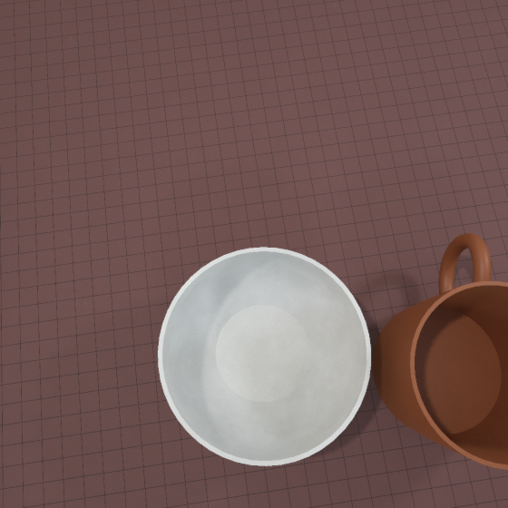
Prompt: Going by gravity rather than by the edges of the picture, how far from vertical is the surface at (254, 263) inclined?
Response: 11°

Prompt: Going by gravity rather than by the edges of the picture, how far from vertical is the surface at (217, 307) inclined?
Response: 39°

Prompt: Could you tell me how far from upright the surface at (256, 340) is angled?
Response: 90°

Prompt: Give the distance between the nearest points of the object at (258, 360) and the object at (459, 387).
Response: 17 mm

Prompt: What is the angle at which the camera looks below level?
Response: 76°

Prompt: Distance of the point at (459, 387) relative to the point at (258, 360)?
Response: 148 mm

